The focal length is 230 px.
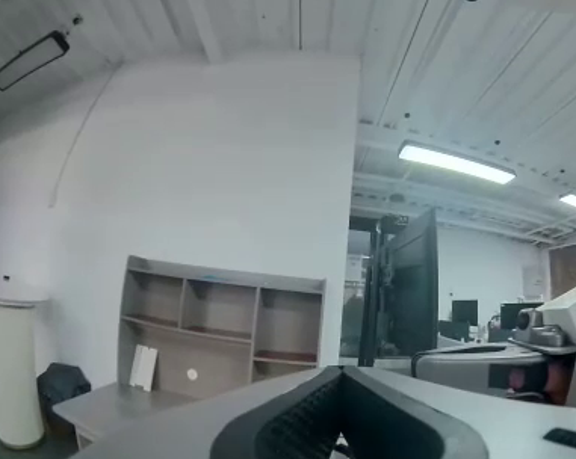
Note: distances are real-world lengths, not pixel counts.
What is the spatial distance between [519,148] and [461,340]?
8.240 ft

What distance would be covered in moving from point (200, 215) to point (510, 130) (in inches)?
105.43

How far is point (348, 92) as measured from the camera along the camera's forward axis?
1300 millimetres

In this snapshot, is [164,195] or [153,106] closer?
[164,195]

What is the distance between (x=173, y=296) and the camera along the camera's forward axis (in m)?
1.020

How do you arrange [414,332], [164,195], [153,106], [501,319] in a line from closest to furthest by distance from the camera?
[414,332] → [164,195] → [153,106] → [501,319]

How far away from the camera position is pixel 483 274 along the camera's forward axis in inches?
119.32

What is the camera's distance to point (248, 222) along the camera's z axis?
109.9cm

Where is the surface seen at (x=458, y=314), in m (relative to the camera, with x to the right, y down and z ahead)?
(2.447, 1.233, 2.552)

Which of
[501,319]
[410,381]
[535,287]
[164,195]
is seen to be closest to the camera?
[410,381]

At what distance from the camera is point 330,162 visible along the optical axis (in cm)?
115.8

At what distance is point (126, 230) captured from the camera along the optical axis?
1155 mm

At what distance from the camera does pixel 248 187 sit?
3.777 ft

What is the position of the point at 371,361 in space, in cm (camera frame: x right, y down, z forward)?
(48.1, 80.9, 117.5)

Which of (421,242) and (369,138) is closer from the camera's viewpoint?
(421,242)

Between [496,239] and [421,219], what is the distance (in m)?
3.904

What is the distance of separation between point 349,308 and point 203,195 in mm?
3024

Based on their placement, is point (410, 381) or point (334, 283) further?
point (334, 283)

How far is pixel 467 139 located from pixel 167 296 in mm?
2786

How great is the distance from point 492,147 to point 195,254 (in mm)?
2828

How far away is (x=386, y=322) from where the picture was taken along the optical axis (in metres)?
1.243

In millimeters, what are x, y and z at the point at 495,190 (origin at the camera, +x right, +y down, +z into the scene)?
(2842, -625, 2360)

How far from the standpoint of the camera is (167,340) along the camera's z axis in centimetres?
97.5
